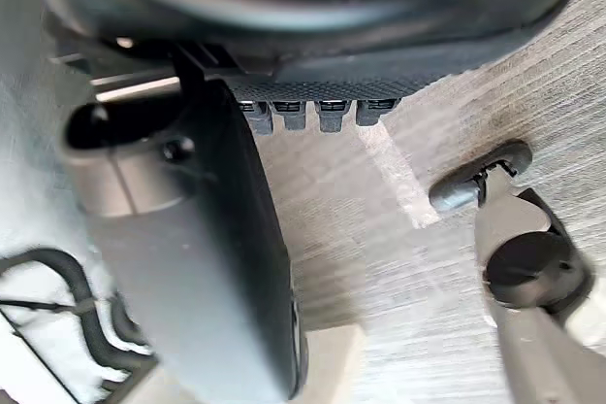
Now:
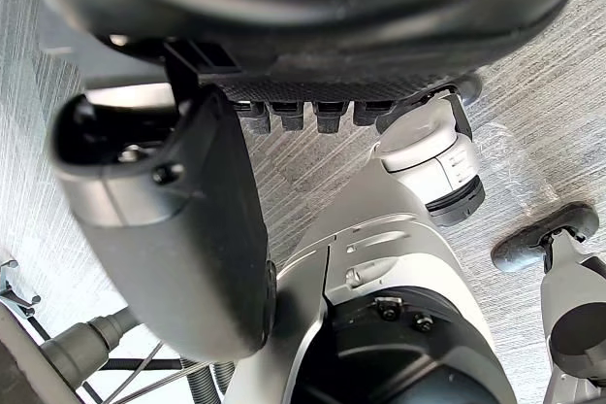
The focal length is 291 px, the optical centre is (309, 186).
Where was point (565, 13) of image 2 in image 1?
hidden
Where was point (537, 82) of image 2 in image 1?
hidden
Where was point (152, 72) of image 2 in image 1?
moved
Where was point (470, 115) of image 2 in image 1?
hidden
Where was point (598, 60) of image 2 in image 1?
hidden
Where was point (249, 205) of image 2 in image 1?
on the gripper
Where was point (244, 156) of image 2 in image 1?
on the gripper
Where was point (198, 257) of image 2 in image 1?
on the gripper
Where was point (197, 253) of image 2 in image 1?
on the gripper
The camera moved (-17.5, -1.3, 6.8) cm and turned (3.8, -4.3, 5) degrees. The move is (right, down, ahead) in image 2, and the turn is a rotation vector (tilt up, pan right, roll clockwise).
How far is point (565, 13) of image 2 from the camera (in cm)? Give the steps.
In image 1: hidden, so can't triangulate
Depth by eye ≈ 47.3 cm
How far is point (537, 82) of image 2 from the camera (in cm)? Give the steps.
In image 1: hidden, so can't triangulate
Depth by eye ≈ 52.4 cm
